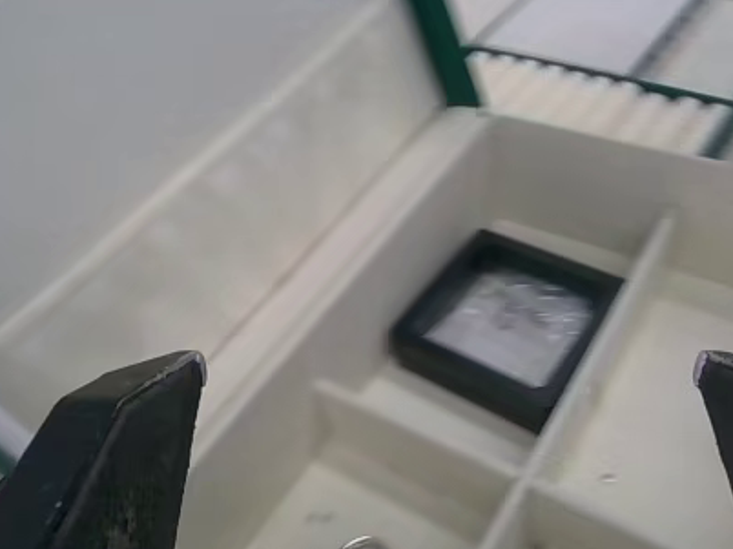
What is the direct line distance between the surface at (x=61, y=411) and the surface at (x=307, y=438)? 17.0 cm
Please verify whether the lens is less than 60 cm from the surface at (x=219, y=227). yes
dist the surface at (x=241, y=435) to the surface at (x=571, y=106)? 24.4 cm
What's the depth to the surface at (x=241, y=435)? 21.3 cm
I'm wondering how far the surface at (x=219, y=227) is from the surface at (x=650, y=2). 31.3 cm
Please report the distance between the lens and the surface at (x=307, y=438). 23.9 cm
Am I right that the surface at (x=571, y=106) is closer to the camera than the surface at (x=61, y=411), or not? no
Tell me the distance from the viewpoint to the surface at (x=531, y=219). 30.7 cm
